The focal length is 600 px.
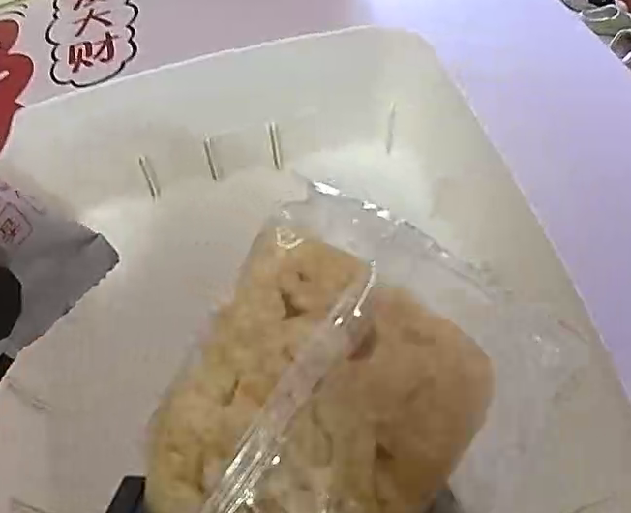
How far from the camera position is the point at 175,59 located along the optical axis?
436 millimetres

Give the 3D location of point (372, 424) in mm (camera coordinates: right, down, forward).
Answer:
(10, 28, 98)

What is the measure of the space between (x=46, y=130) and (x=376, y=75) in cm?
18.0

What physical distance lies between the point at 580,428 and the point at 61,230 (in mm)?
191

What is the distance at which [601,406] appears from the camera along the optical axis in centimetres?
18.7

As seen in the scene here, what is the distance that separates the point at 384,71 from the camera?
0.315 metres

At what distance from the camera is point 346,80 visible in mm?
316

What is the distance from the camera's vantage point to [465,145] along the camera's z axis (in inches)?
10.61

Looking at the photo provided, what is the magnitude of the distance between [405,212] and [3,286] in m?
0.239

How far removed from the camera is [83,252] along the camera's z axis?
145 millimetres

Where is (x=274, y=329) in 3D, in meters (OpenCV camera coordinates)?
(-0.007, 0.013, 0.104)

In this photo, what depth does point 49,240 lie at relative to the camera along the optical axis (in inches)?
5.41

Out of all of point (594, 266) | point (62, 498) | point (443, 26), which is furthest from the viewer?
point (443, 26)

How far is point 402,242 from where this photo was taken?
115 millimetres

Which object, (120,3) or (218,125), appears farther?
(120,3)

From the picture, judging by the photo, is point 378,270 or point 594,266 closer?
point 378,270

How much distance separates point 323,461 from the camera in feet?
0.317

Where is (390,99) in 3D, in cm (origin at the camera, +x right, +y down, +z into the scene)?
(4.3, -9.0, 32.8)

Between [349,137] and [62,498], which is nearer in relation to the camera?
[62,498]

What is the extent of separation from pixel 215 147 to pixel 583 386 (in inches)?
9.02

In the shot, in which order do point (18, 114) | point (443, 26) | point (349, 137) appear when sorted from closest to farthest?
point (18, 114) < point (349, 137) < point (443, 26)

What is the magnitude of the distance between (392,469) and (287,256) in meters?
0.042

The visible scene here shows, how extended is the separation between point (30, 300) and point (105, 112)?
18.1cm
